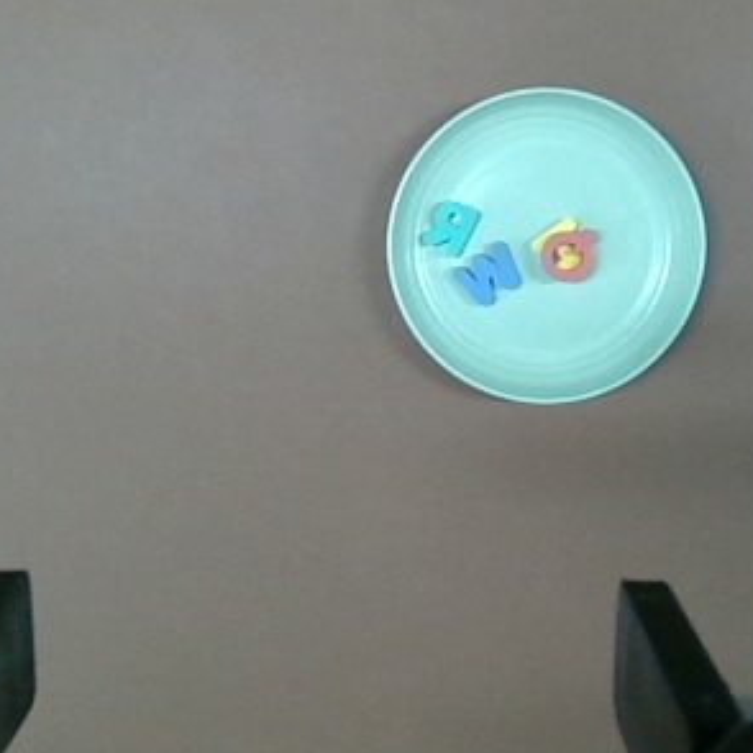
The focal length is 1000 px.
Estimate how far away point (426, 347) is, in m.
0.633
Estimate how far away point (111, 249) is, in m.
0.671
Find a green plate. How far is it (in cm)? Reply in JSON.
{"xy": [531, 160], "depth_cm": 64.8}
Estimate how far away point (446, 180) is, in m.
0.649
